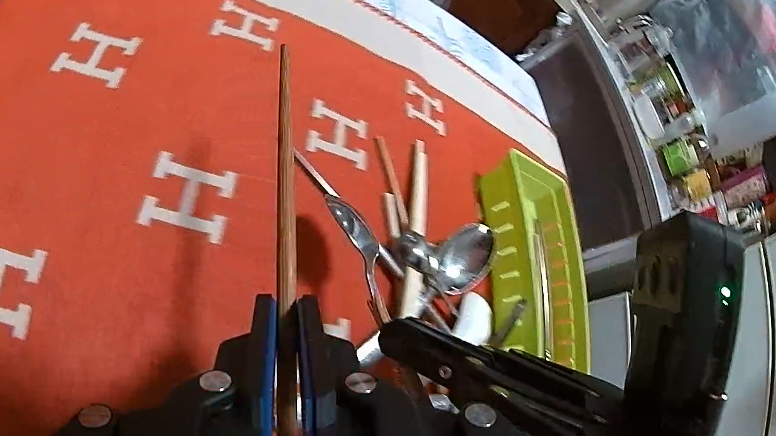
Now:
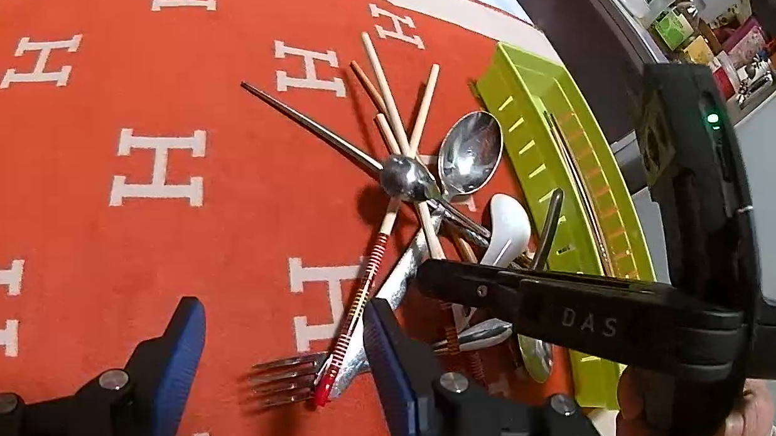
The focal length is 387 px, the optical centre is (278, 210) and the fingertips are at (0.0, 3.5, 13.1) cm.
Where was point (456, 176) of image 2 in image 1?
[443, 278]
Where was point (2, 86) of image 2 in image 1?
[54, 69]
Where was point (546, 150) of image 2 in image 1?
[523, 257]
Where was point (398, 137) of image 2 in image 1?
[400, 220]
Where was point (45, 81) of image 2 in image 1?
[97, 78]
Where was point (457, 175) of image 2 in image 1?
[444, 277]
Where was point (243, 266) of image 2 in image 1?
[244, 310]
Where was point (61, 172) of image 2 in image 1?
[96, 176]
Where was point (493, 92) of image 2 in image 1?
[492, 191]
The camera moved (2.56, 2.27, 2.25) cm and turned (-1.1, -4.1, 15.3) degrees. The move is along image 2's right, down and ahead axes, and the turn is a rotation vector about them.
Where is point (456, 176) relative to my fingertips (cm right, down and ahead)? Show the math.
In image 1: (443, 278)
Lens distortion: too large to triangulate
Estimated depth ≈ 21.8 cm
Right of the camera ≈ 10.8 cm
Down from the camera ≈ -2.1 cm
Offset = (right, down, depth) - fingertips = (10.8, -2.1, 21.8) - (0.0, 3.5, 13.1) = (10.8, -5.6, 8.7) cm
Between the fingers? no
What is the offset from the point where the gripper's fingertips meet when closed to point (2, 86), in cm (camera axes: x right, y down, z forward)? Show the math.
In image 1: (54, 69)
Lens distortion: too large to triangulate
Estimated depth ≈ 18.2 cm
Right of the camera ≈ -16.7 cm
Down from the camera ≈ -7.6 cm
Offset = (right, down, depth) - fingertips = (-16.7, -7.6, 18.2) - (0.0, 3.5, 13.1) = (-16.7, -11.1, 5.1) cm
Between the fingers? no
